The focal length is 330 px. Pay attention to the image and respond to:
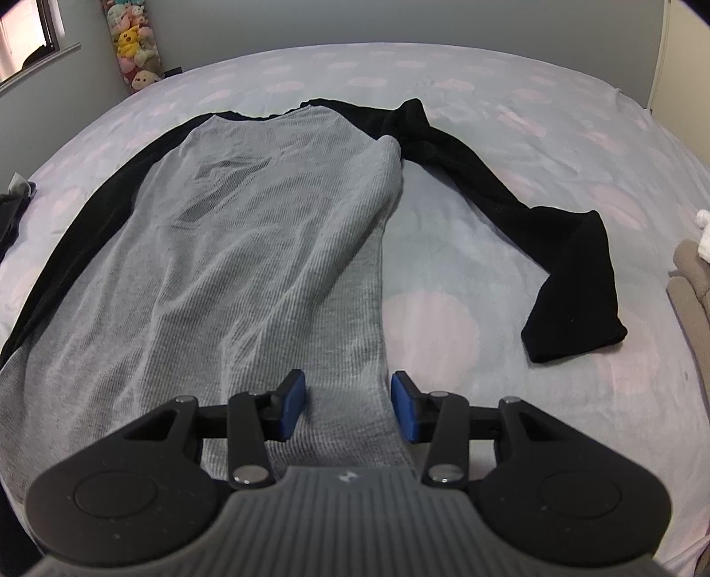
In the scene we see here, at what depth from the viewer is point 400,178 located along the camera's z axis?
0.271 metres

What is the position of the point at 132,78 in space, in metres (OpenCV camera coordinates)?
(-1.298, -1.341, 1.351)

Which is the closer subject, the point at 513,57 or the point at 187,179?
the point at 187,179

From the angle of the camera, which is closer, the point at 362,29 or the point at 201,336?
the point at 201,336

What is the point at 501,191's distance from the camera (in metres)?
0.245

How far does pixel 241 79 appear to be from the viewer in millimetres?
594

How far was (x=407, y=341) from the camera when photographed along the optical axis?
0.187 meters

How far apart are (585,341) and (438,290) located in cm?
10.4

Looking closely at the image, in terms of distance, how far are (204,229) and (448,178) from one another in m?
0.223

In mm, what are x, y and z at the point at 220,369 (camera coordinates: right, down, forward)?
(-74, 40, 182)

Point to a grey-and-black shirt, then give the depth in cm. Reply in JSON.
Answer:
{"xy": [248, 248], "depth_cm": 24.1}

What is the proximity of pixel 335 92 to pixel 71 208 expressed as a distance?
1.444ft

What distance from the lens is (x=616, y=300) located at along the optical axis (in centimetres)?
17.7

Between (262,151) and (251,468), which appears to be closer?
(251,468)

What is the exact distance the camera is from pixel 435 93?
42.7 cm

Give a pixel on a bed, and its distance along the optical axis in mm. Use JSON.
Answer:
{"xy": [510, 80], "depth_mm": 500}

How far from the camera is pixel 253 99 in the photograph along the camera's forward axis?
18.76 inches

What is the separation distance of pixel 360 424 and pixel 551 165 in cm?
33.3

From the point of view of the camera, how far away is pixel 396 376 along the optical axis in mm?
125
